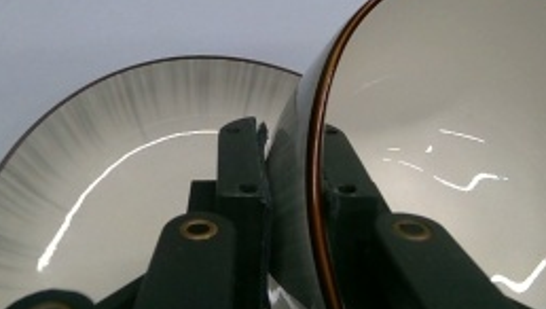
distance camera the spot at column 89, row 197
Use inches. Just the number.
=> 7.3
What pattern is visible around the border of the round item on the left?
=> Its border bears soft grey streaks that radiate outwards towards a thin dark edge.
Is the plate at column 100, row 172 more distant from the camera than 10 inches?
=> no
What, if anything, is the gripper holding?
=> A pale dish with a brown rim
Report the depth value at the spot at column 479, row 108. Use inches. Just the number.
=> 5.2
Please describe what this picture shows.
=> The picture shows a dark gripper closed on the brown edge of a glossy, pale dish, with another pale round dish to the left against a plain bluish-grey background.
